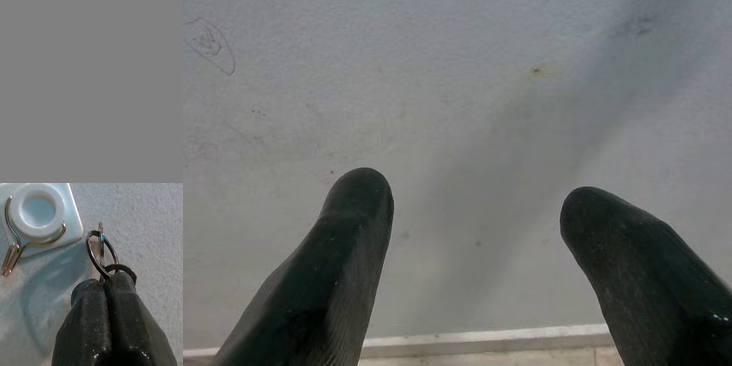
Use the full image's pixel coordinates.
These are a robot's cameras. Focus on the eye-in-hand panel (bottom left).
Input: Of the white hook at (38, 212) and the spot at (163, 343), which one is farther from the camera?
Output: The white hook at (38, 212).
Input: Find the real distance, not the image one, between the spot at (29, 360) and the spot at (166, 281).
Output: 10.0 centimeters.
Input: If I'm looking through this camera, how far away is the spot at (166, 281)?
Output: 13.7 centimeters.
